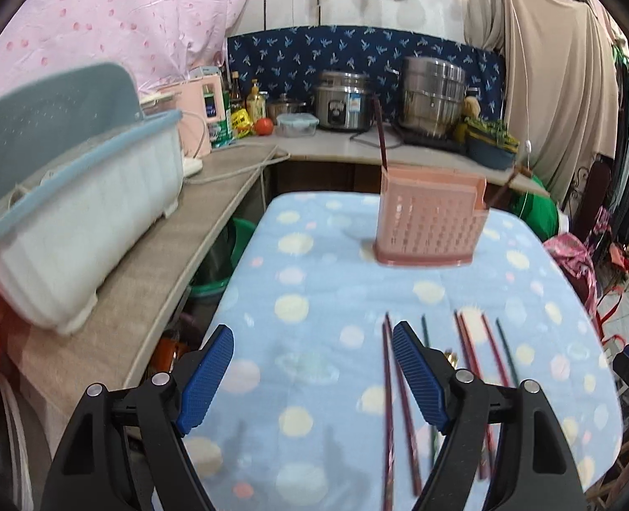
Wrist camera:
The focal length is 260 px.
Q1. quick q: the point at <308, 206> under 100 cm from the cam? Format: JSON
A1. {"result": true}

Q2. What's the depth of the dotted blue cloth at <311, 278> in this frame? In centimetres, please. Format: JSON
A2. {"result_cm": 38.4}

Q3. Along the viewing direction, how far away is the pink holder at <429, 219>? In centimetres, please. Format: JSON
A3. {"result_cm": 34.6}

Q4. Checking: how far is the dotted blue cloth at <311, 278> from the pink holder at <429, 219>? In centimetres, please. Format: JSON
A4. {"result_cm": 19.8}

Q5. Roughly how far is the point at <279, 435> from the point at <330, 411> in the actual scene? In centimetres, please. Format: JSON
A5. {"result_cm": 5.8}

